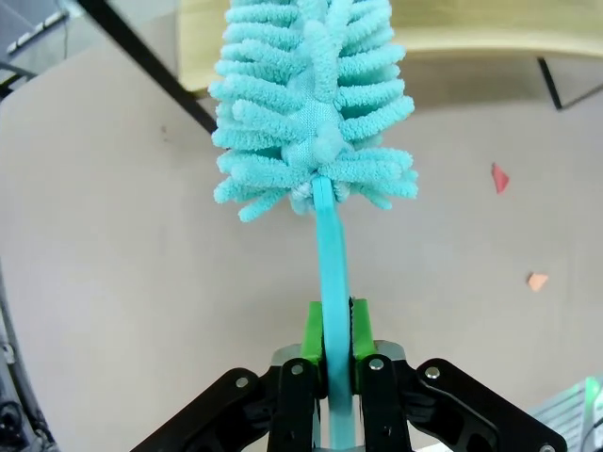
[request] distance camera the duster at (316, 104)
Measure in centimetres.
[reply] 11.7 centimetres.
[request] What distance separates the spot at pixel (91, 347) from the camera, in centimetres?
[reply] 35.0 centimetres.
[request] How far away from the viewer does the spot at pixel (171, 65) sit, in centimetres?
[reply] 34.9 centimetres.
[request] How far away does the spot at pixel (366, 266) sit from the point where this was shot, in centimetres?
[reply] 33.7 centimetres.
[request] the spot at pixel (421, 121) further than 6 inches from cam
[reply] Yep.
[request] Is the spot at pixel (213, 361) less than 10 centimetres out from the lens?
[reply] Nope.
